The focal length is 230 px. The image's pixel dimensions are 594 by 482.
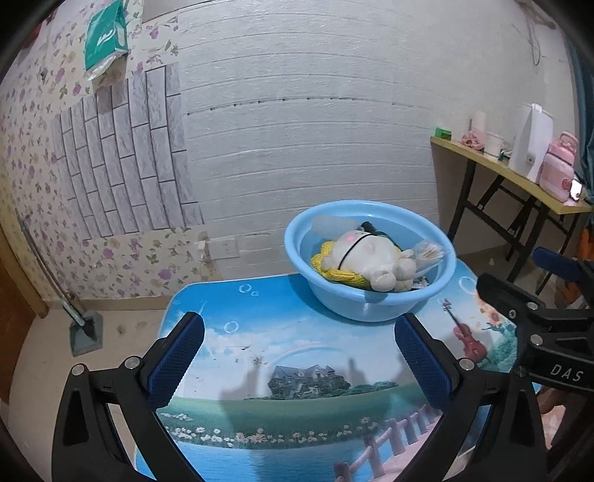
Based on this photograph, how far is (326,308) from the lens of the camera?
32.8 cm

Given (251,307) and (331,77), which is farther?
(331,77)

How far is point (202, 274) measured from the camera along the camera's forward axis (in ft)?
2.977

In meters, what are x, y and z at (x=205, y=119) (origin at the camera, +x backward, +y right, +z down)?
(-0.571, -0.281, -0.390)

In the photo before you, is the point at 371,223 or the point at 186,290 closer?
the point at 186,290

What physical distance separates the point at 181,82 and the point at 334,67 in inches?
18.37

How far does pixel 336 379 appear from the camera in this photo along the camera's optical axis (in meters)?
0.234

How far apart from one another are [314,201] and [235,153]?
0.321 meters

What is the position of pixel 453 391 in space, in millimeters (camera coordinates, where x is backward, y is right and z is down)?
(-51, 52, 48)

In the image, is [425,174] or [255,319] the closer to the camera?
[255,319]

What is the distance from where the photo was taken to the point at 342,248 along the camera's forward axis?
0.237 metres

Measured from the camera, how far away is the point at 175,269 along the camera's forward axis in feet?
2.858

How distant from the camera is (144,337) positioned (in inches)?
32.89

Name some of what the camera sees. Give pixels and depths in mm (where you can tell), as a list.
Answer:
- dustpan handle (73, 313)
- white plush toy (366, 254): 220 mm
- light blue basin (375, 302): 216 mm

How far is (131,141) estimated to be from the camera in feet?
1.786

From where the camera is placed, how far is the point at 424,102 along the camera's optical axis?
24.16 inches

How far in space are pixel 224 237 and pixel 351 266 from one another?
0.686 metres

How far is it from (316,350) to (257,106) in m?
0.651
